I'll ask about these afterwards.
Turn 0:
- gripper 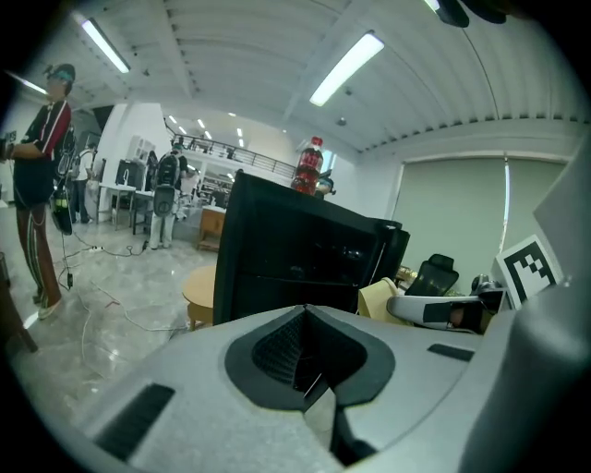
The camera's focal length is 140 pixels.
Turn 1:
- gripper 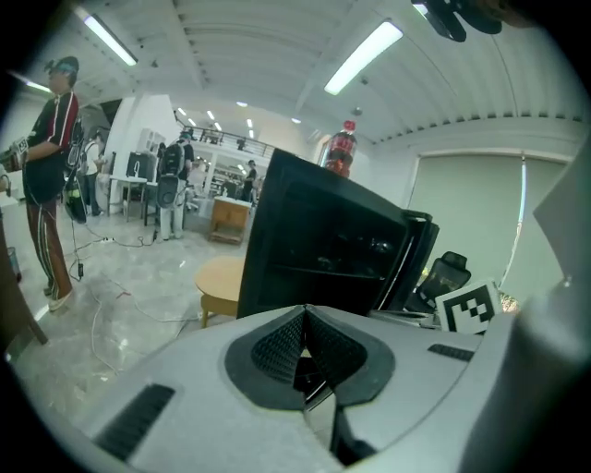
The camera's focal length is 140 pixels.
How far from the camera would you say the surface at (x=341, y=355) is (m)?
0.064
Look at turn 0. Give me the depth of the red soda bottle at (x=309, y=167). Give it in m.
0.289
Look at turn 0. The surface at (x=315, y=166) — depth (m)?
0.290
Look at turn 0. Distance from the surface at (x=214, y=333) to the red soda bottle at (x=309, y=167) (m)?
0.317
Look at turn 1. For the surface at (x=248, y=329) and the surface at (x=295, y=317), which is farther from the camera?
surface at (x=295, y=317)
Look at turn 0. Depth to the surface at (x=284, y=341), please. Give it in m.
0.077
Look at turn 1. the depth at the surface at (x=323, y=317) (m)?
0.086
